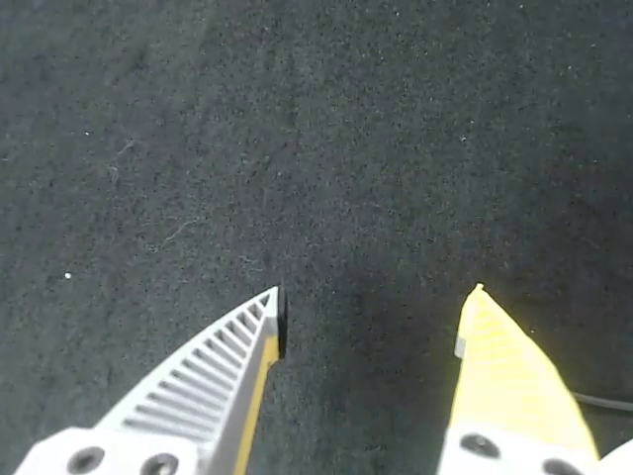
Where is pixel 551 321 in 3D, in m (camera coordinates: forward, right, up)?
(0.159, 0.086, -0.031)

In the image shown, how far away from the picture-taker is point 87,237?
0.17 meters

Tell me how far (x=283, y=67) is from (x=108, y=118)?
0.238 ft

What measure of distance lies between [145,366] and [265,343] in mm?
75

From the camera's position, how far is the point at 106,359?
0.541 feet

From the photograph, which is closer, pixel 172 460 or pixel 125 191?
pixel 172 460

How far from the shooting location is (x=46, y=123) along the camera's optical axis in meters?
0.18

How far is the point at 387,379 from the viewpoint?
158 mm

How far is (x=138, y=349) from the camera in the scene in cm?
16.5

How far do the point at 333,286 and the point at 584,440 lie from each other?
9.8 cm

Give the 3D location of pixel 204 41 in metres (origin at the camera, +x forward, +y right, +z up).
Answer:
(0.183, -0.041, 0.077)

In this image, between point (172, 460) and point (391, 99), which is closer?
point (172, 460)

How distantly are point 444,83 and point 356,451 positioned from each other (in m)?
0.14

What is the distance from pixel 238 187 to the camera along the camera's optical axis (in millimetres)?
172

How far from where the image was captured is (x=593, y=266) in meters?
0.16

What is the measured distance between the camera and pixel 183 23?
18.5cm

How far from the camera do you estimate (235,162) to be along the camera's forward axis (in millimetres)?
174

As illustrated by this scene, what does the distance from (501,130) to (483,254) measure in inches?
1.91

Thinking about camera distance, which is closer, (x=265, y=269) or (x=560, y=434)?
(x=560, y=434)

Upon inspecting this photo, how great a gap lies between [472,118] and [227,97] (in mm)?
95

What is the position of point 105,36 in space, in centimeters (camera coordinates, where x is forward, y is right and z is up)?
(18.6, -8.2, 8.1)
